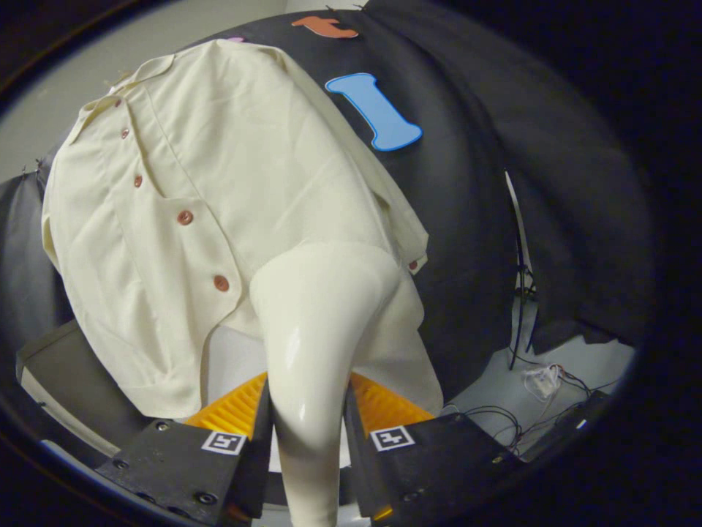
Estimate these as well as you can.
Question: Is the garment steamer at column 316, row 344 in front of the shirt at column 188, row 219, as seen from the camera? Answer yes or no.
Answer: yes

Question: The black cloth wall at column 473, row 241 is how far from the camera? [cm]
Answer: roughly 60.6 centimeters

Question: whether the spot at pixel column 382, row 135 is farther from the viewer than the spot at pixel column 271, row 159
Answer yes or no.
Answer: yes

